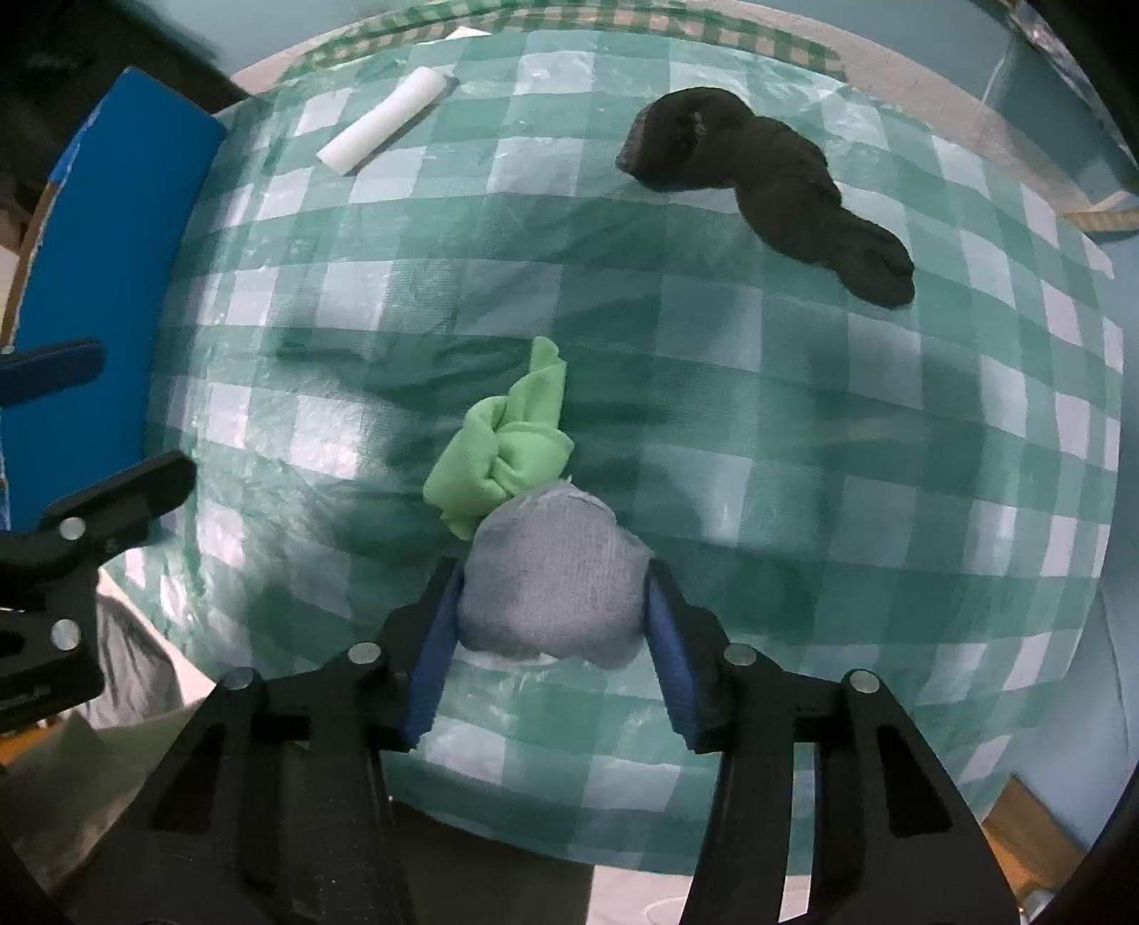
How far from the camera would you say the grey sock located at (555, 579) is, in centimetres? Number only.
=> 9.7
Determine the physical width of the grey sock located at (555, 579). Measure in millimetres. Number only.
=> 44
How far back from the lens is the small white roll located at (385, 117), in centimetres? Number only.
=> 14.7
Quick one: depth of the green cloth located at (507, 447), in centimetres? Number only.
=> 12.4
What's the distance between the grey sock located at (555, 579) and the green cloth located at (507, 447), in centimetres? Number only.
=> 4.3
